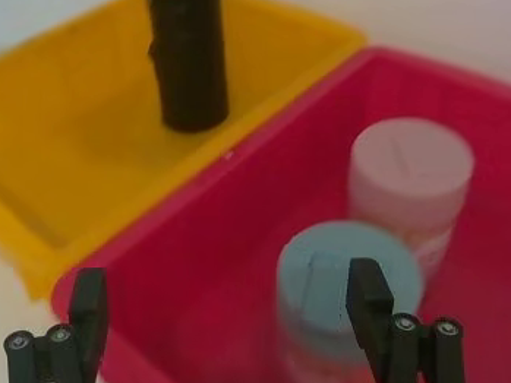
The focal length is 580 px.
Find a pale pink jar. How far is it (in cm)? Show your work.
Pixel: (409, 173)
Edges: (349, 162), (459, 211)
Apparent size = √((459 − 349)² + (211 − 162)²) = 120 px
Physical size ≈ 5.0 cm
Depth = focal length × physical size ÷ apparent size = 580 × 5.0 ÷ 120 = 24.2 cm
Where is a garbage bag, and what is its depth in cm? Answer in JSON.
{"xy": [183, 5], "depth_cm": 33.9}
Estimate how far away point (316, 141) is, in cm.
32.6
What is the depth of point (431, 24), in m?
0.43
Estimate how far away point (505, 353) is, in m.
0.26
